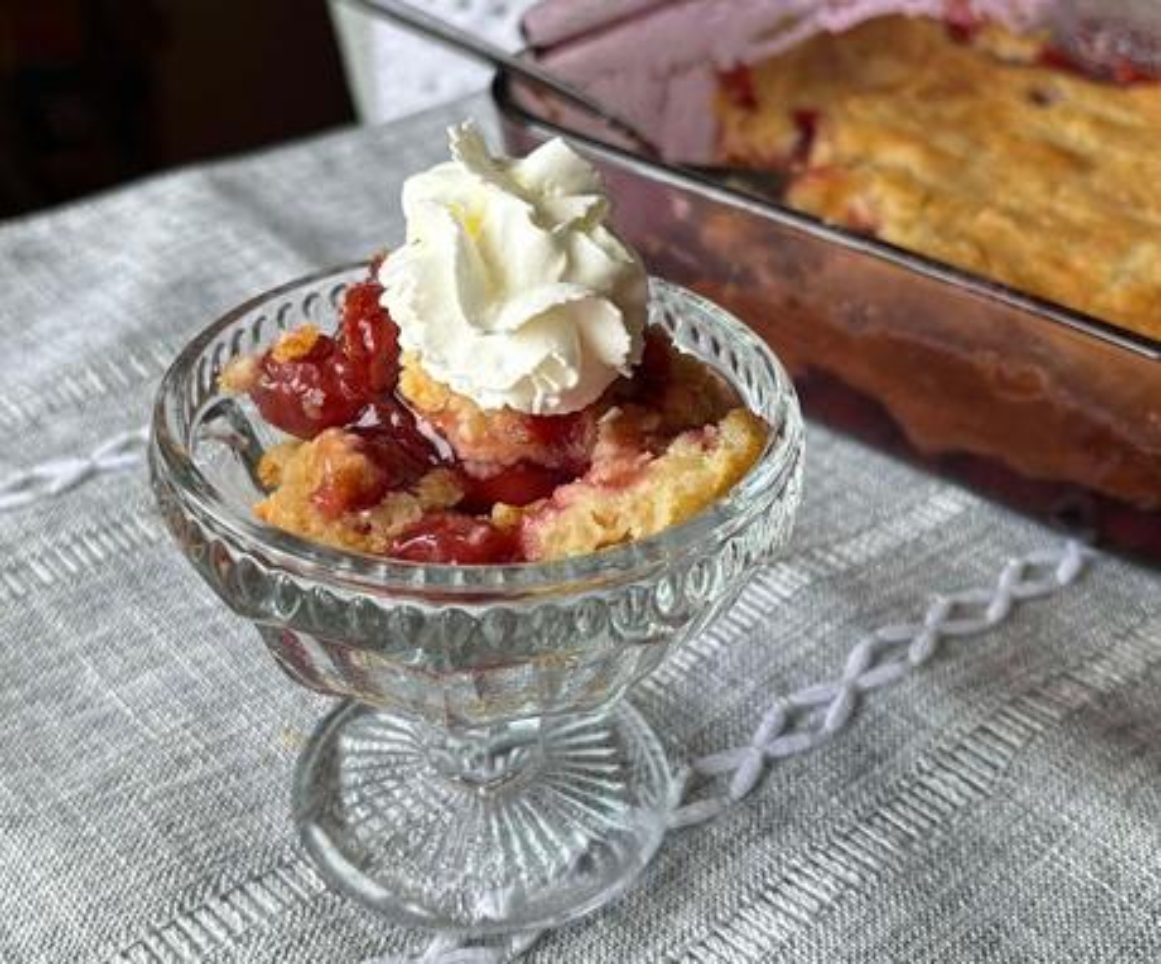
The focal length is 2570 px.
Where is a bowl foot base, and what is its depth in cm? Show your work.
Pixel: (483, 818)
Edges: (296, 818), (670, 808)
Span in pixels = sqrt((670 - 296)^2 + (818 - 808)^2) = 374 px
True span: about 6.6 cm
Depth = focal length * true span / span in pixels = 2570 * 6.6 / 374 = 45.4 cm
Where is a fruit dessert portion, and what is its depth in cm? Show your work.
Pixel: (495, 384)
Edges: (228, 389), (723, 379)
Span in pixels = sqrt((723 - 228)^2 + (389 - 379)^2) = 495 px
True span: about 7.8 cm
Depth = focal length * true span / span in pixels = 2570 * 7.8 / 495 = 40.5 cm
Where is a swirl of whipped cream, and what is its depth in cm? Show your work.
Pixel: (516, 278)
Edges: (450, 129), (586, 405)
Span in pixels = sqrt((586 - 450)^2 + (405 - 129)^2) = 308 px
True span: about 4.8 cm
Depth = focal length * true span / span in pixels = 2570 * 4.8 / 308 = 40.1 cm
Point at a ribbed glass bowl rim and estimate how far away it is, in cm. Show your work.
Pixel: (473, 576)
Edges: (155, 470), (781, 495)
Span in pixels = sqrt((781 - 155)^2 + (495 - 470)^2) = 626 px
True span: about 9.5 cm
Depth = focal length * true span / span in pixels = 2570 * 9.5 / 626 = 39.0 cm
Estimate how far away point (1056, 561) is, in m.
0.51
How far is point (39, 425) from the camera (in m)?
0.54
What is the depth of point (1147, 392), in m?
0.49
